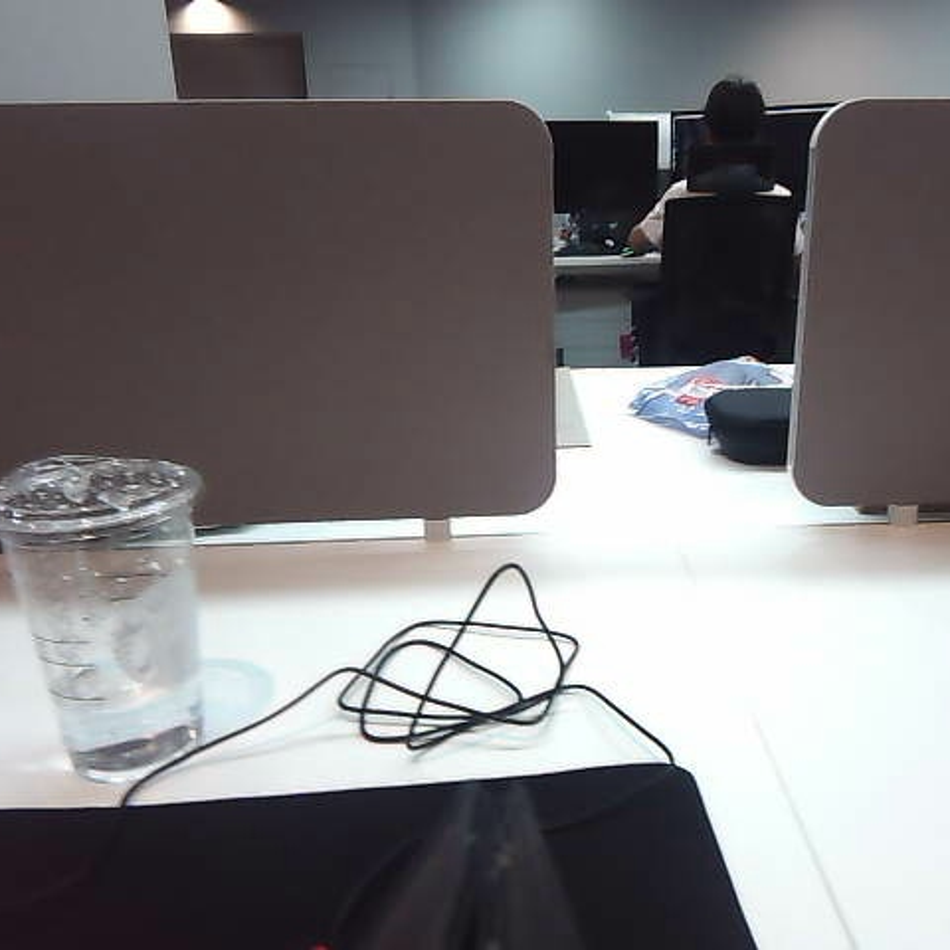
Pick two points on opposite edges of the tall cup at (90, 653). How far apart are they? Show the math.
Physical size ≈ 16.4 cm
Edges: (89, 455), (92, 778)
Size in the image = √((92 - 89)² + (778 - 455)²) = 323 px
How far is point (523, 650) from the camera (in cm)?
58.5
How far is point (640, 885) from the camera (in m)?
0.376
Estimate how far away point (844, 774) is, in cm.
45.7
